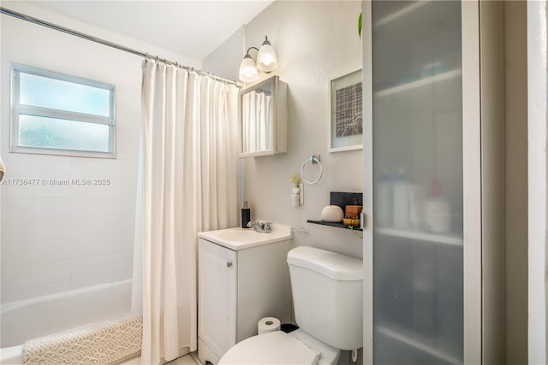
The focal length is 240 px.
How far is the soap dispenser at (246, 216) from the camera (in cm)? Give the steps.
Edge pixels: (246, 200), (246, 228)
Real span ≈ 22.2 cm
Span in pixels = 228 − 200 = 28 px
Depth = focal length × real span / span in pixels = 240 × 22.2 / 28 = 190.3 cm
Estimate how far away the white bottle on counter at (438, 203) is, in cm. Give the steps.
Edge pixels: (438, 179), (437, 233)
Real span ≈ 16.4 cm
Span in pixels = √((438 − 437)² + (233 − 179)²) = 54 px
Depth = focal length × real span / span in pixels = 240 × 16.4 / 54 = 72.9 cm
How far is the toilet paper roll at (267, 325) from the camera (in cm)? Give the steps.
Edge pixels: (257, 327), (280, 322)
Real span ≈ 13.9 cm
Span in pixels = √((280 − 257)² + (327 − 322)²) = 24 px
Depth = focal length × real span / span in pixels = 240 × 13.9 / 24 = 139.0 cm
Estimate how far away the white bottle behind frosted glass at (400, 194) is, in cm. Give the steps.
Edge pixels: (400, 167), (400, 228)
Real span ≈ 20.8 cm
Span in pixels = 228 − 167 = 61 px
Depth = focal length × real span / span in pixels = 240 × 20.8 / 61 = 81.8 cm
